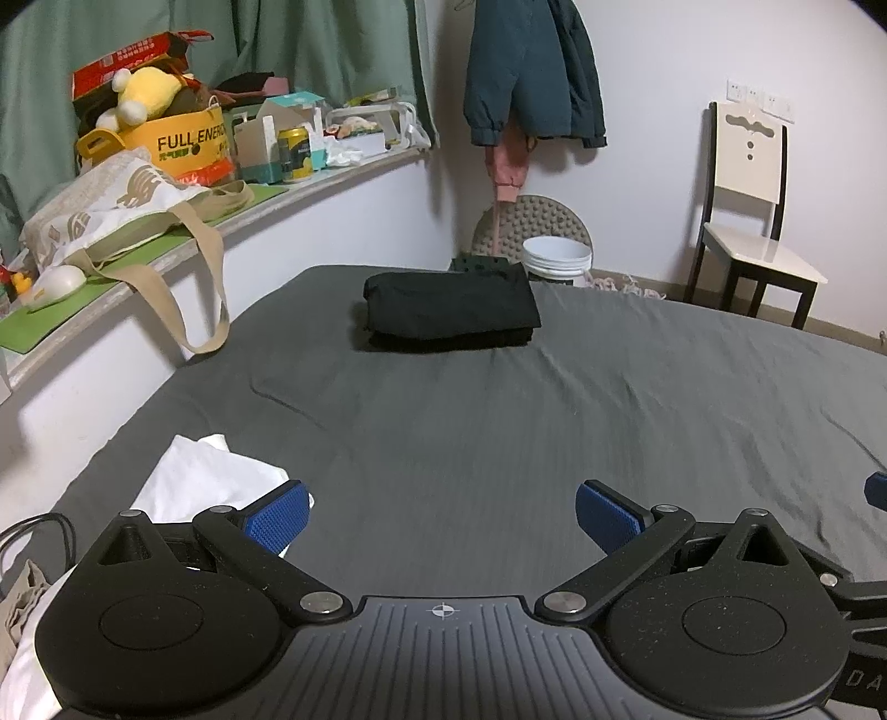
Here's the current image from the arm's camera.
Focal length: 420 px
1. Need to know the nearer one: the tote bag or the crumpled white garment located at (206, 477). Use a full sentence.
In the depth comparison of the tote bag and the crumpled white garment located at (206, 477), the closer one is the crumpled white garment.
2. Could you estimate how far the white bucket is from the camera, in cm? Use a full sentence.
Measured from the camera, the white bucket is 126.9 centimetres away.
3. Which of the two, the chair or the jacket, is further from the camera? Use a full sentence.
Of the chair and the jacket, the one farther from the camera is the chair.
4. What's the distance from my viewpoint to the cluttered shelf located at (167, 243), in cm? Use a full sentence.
The range from the camera to the cluttered shelf is 46.5 centimetres.
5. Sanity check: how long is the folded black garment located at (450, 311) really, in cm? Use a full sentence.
Based on the photo, the length of the folded black garment located at (450, 311) is estimated at 20.8 centimetres.
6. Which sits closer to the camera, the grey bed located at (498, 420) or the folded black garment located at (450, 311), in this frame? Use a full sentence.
Of the folded black garment located at (450, 311) and the grey bed, the one nearer the lens is the grey bed.
